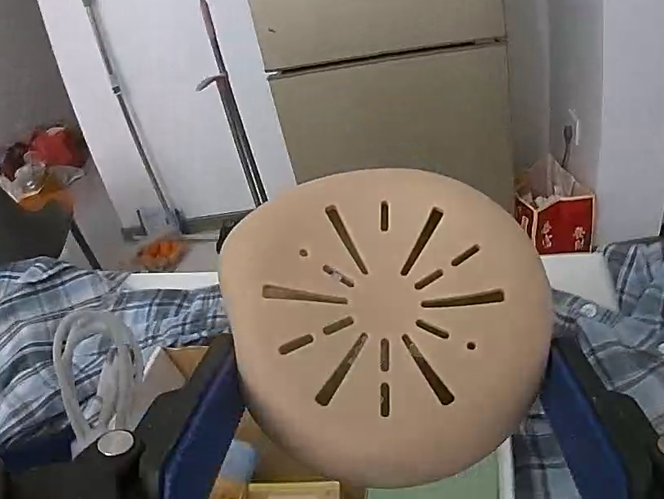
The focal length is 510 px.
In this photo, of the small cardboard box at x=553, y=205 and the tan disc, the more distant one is the small cardboard box.
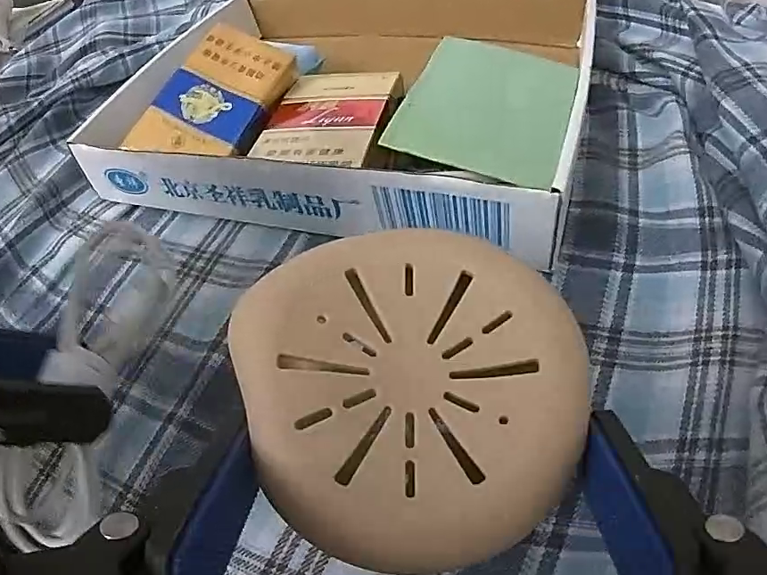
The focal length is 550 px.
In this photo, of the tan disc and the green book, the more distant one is the green book.
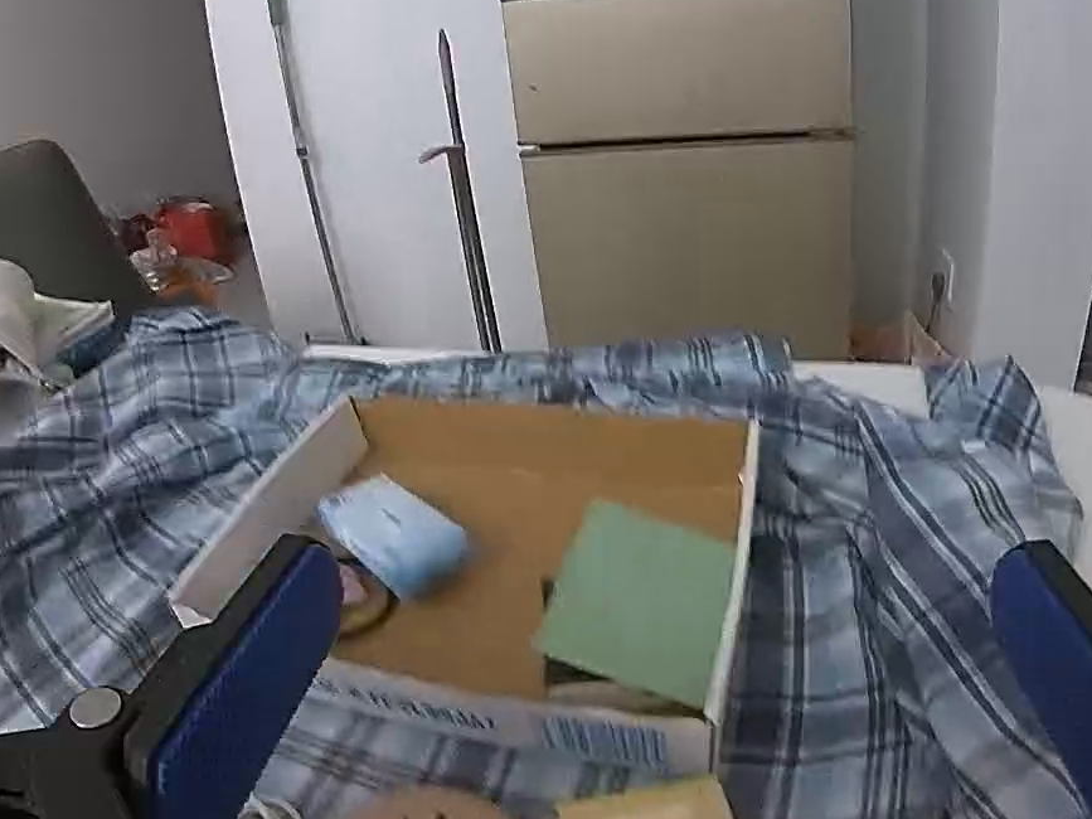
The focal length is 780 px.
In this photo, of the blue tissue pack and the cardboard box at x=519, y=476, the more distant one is the cardboard box.
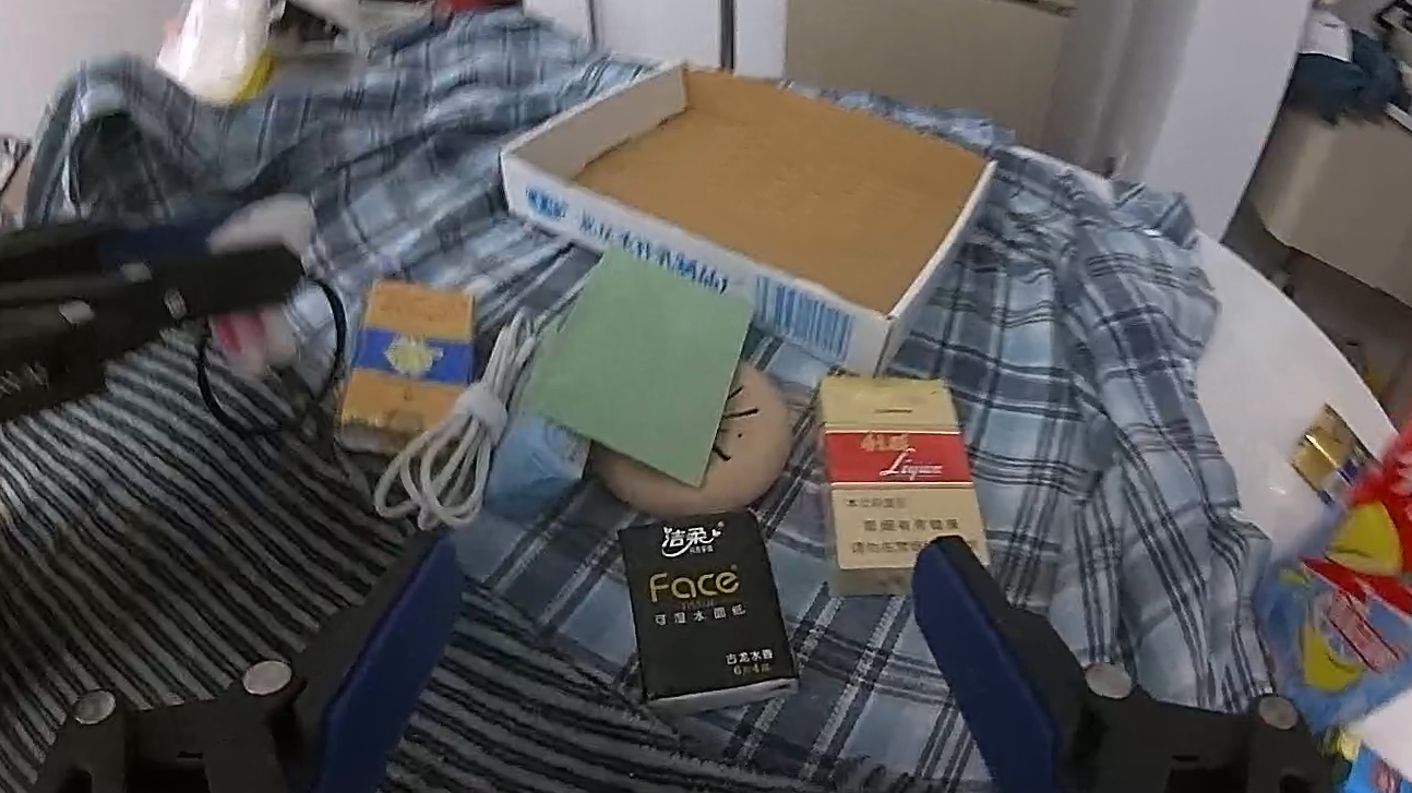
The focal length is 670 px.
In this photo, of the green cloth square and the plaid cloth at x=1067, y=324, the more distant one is the plaid cloth.
